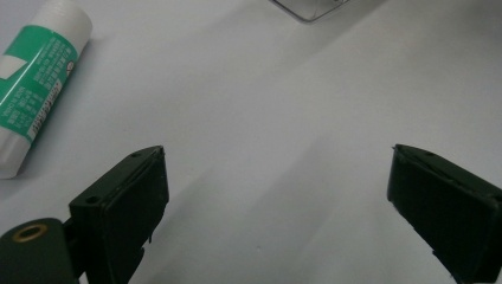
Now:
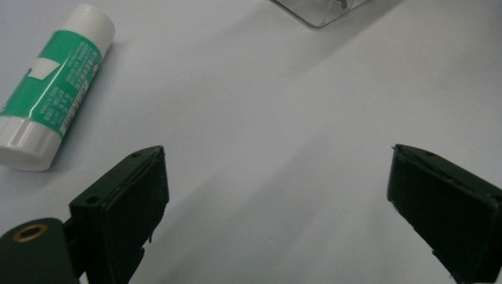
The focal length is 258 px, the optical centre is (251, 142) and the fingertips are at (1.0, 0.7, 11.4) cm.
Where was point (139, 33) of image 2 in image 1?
[119, 29]
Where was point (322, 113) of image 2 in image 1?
[315, 110]
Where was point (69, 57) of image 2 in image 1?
[38, 54]
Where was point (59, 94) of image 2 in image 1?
[26, 94]
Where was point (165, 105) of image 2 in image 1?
[146, 105]
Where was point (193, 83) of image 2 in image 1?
[177, 81]
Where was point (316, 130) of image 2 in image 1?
[309, 129]
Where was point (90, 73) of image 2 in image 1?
[63, 72]
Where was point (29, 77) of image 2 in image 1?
out of view
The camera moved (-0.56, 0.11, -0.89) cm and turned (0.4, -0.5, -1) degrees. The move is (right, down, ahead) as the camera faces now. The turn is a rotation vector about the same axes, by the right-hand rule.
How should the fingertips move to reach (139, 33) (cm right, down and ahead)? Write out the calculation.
Same point in image 1: (119, 29)
Lens distortion: small
With the camera's turn undone = (119, 29) rotated by (-0.4, 0.5, 1) degrees = (124, 29)
Disparity in x = 124 − 139 = -15 px
Pixels from centre = 124 − 251 = -127 px
Depth = (focal length × move right − pixels from centre × move ahead) ÷ disparity = (258 × (-0.56) − (-127) × (-0.89)) ÷ (-15) = (-144.48 − 113.03) ÷ (-15) = -257.51 ÷ (-15) = 17.2 cm
Right of the camera = (x − centre x) × depth ÷ focal length = (139 − 251) × 17.2 ÷ 258 = -7.5 cm
Down from the camera = (y − centre y) × depth ÷ focal length = (33 − 142) × 17.2 ÷ 258 = -7.3 cm
From the fingertips = (right, down, depth) − fingertips = (-7.5, -7.3, 17.2) − (1.0, 0.7, 11.4) = (-8.5, -8.0, 5.8) cm
Between the fingers? no
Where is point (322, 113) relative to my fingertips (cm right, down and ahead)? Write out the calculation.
Same point in image 1: (315, 110)
Lens distortion: small
With the camera's turn undone = (315, 110) rotated by (-0.4, 0.5, 1) degrees = (318, 113)
Disparity in x = 318 − 322 = -4 px, too small to triangulate
Estimated depth ≈ 16.0 cm
Right of the camera = (x − centre x) × depth ÷ focal length = (322 − 251) × 16.0 ÷ 258 = 4.4 cm
Down from the camera = (y − centre y) × depth ÷ focal length = (113 − 142) × 16.0 ÷ 258 = -1.8 cm
From the fingertips = (right, down, depth) − fingertips = (4.4, -1.8, 16.0) − (1.0, 0.7, 11.4) = (3.4, -2.5, 4.6) cm
Between the fingers? no
